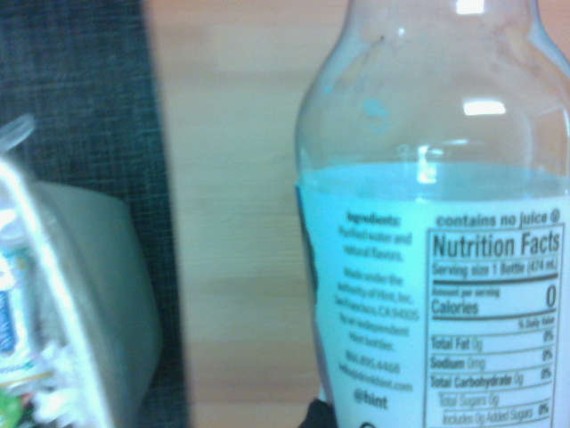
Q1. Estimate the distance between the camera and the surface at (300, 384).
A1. The camera is 346 millimetres from the surface at (300, 384).

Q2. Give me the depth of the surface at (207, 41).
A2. 345 millimetres from the camera.

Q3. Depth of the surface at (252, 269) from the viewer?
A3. Looks like 345 millimetres.

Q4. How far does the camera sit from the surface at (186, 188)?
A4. Approximately 344 millimetres.

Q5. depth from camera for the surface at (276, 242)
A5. The depth is 346 millimetres.

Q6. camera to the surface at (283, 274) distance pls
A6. 346 millimetres from the camera.

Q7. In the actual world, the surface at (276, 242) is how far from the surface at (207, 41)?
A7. That's roughly 135 millimetres.

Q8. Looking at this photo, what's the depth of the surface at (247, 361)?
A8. It's about 345 millimetres away.

